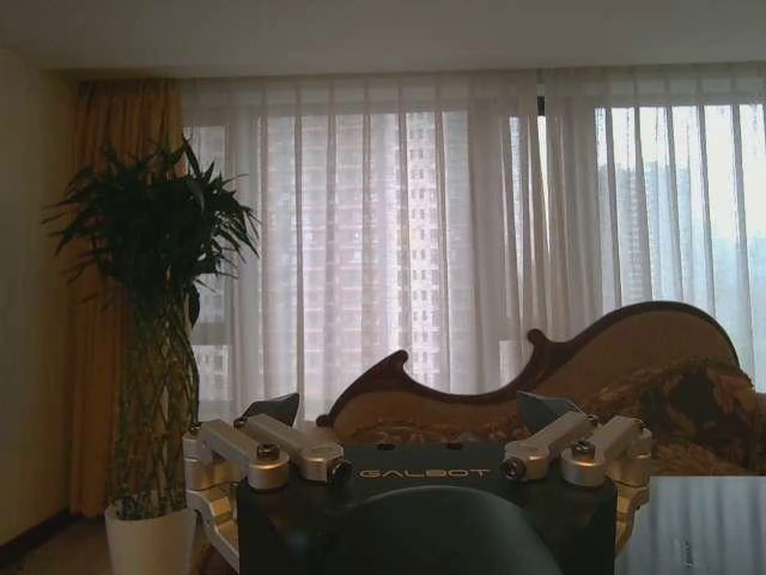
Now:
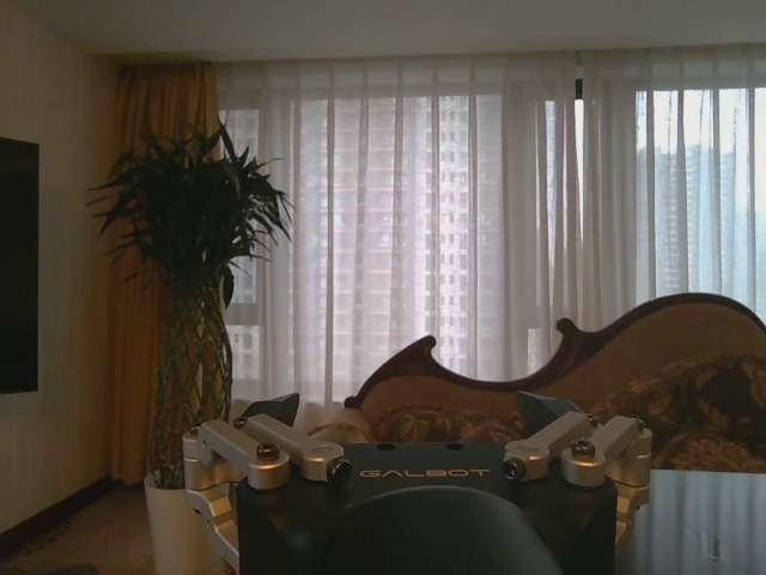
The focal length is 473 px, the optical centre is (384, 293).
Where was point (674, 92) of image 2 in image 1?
[631, 110]
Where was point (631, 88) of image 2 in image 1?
[590, 105]
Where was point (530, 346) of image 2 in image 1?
[502, 358]
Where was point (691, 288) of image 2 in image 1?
[654, 296]
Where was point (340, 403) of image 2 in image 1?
[312, 421]
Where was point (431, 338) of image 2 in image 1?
[404, 352]
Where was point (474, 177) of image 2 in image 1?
[442, 193]
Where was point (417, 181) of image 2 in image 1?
[386, 198]
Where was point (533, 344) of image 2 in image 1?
[505, 356]
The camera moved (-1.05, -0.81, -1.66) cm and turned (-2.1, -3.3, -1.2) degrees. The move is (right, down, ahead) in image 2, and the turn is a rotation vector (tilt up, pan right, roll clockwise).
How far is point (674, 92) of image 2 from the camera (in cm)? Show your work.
Same point in image 1: (631, 110)
Lens distortion: small
Without the rotation = (631, 110) rotated by (2.1, 3.3, 1.2) degrees = (675, 89)
Parallax in y = 89 - 92 = -3 px, too small to triangulate
Depth ~ 247.3 cm
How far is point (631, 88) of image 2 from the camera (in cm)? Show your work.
Same point in image 1: (590, 105)
Lens distortion: small
Without the rotation = (590, 105) rotated by (2.1, 3.3, 1.2) degrees = (631, 84)
Parallax in y = 84 - 88 = -4 px, too small to triangulate
Depth ~ 249.2 cm
